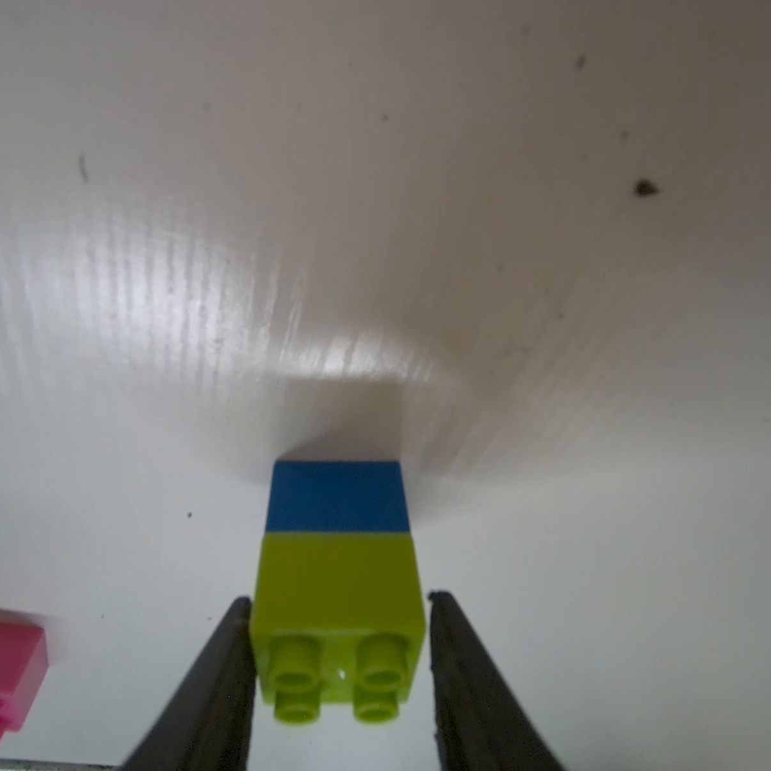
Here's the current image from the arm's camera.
- How would the gripper need to translate, in its own coordinates, for its tips to touch the lime brick located at (x=337, y=595)? Use centimetres.
= 0.0 right, 1.6 up, 0.6 back
